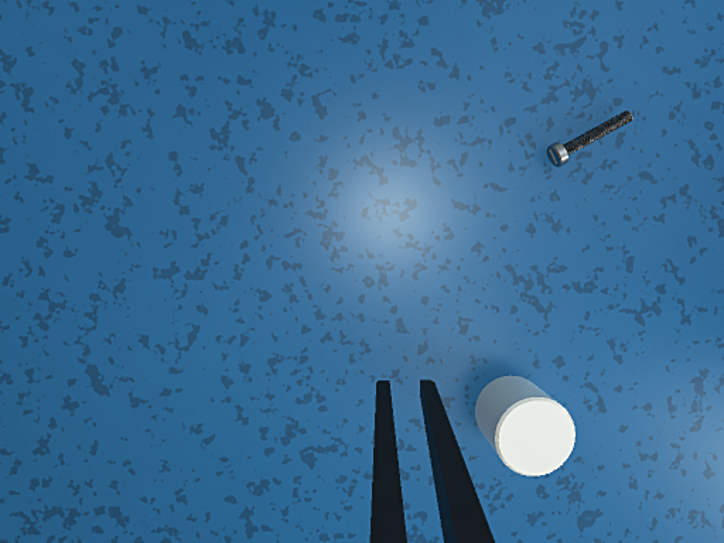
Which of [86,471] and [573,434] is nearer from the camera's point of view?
[573,434]

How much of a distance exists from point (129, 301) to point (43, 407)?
67mm

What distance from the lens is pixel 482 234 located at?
0.761 feet

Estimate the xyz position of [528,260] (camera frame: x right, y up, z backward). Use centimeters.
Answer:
(8.2, 0.5, -23.4)

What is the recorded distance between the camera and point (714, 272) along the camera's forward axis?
23.9cm

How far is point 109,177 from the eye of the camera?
221 millimetres

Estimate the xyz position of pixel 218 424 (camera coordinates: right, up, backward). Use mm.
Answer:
(-71, -75, -233)

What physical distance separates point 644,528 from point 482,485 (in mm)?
90

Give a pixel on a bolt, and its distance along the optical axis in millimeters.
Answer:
[586,139], 222 millimeters

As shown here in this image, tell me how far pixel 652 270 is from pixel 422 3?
0.172m

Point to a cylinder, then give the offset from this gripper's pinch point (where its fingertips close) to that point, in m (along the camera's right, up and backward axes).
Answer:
(525, 426), offset (0.061, -0.040, -0.092)

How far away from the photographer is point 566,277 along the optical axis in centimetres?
23.6

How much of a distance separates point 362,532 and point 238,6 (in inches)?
10.31

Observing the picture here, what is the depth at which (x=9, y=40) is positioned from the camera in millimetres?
215

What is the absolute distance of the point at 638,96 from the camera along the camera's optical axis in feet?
0.755

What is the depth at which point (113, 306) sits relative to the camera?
8.91 inches

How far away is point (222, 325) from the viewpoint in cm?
22.9

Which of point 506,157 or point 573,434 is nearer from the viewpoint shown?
point 573,434
